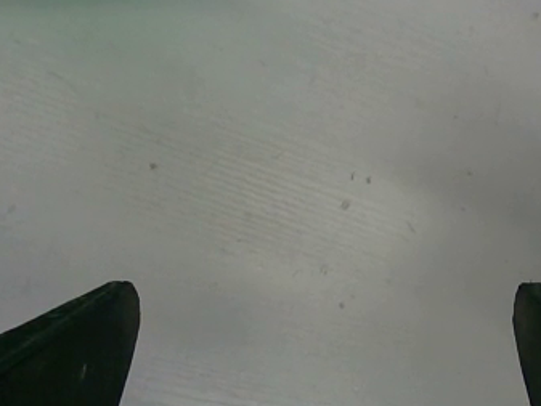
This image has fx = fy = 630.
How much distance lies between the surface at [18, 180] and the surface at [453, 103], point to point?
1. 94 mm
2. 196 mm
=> 2. 196 mm
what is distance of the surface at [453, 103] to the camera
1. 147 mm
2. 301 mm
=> 2. 301 mm
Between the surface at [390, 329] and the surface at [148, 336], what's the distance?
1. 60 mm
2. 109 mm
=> 2. 109 mm
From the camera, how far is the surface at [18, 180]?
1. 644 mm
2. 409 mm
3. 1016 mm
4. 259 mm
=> 4. 259 mm
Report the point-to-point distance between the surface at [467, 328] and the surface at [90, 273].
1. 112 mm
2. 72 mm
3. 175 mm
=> 3. 175 mm
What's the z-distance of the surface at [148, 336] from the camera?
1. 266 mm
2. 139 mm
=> 1. 266 mm
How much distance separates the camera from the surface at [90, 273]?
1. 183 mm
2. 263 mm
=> 2. 263 mm
